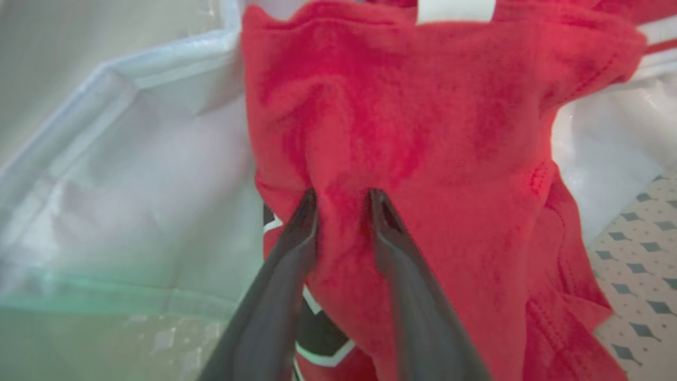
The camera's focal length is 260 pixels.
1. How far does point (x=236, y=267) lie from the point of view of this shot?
11.8 centimeters
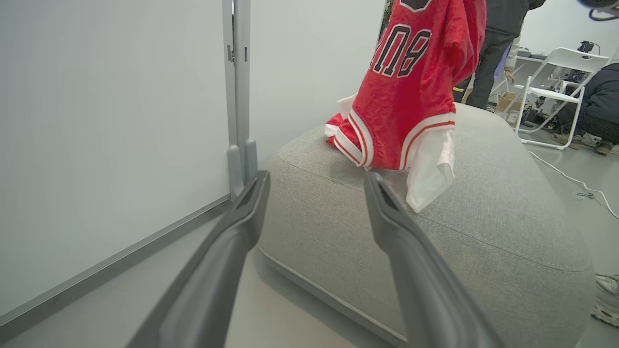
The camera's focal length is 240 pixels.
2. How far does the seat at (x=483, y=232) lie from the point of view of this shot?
30.7 centimeters
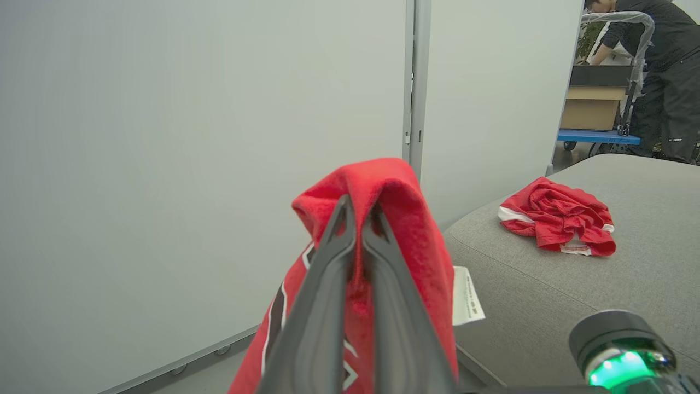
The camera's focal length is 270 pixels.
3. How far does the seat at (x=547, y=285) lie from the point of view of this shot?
40.5 centimeters
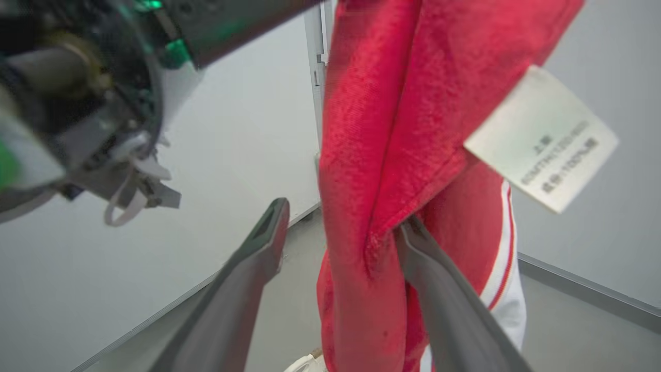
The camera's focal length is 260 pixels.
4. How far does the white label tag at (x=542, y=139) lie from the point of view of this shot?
6.4 centimeters
